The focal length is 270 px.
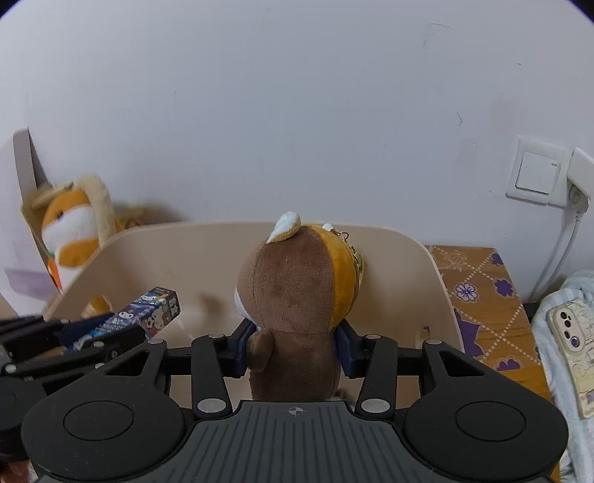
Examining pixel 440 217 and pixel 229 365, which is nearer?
pixel 229 365

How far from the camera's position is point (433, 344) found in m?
0.085

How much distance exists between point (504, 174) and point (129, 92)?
0.490m

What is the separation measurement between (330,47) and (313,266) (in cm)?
24.1

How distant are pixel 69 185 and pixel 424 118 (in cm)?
41.4

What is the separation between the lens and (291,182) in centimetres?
32.7

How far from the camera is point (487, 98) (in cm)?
22.0

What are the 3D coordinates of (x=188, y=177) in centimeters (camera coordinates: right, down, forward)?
(-13.9, -10.7, 32.9)

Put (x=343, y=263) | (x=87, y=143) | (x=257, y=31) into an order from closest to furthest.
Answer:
(x=343, y=263)
(x=257, y=31)
(x=87, y=143)

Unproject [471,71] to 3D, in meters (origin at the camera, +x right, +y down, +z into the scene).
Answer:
(0.194, -0.207, 0.205)

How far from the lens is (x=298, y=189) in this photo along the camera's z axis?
1.091ft

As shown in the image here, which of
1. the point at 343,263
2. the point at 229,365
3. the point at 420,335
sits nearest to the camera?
the point at 229,365

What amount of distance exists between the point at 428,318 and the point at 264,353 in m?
0.098

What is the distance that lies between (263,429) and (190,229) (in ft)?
0.649

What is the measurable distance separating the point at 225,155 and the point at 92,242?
0.603 ft

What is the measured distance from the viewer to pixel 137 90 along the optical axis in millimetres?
248

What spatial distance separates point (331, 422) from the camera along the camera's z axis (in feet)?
0.173

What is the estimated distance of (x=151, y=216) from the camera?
1.226 feet

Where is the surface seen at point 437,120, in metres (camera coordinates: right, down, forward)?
(0.160, -0.156, 0.253)

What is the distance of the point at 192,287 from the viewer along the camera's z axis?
0.262m

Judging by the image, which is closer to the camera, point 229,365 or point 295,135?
point 229,365

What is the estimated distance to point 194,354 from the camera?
82mm

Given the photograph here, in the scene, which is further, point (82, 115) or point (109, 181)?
point (109, 181)
